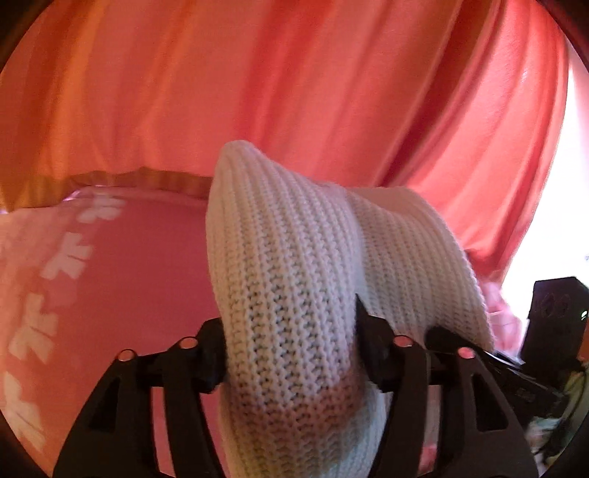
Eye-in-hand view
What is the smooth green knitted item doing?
It's pale and ribbed, not smooth green; it's hanging from the gripper.
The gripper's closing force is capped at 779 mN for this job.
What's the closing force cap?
The closing force is capped at 779 mN.
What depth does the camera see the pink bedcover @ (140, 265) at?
Approx. 30.6 centimeters
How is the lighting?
Bright, with a washed-out area at right.
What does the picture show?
A black gripper is holding a bunched-up, pale knitted item above a pink surface with a pale floral pattern, with reddish-orange fabric behind it.
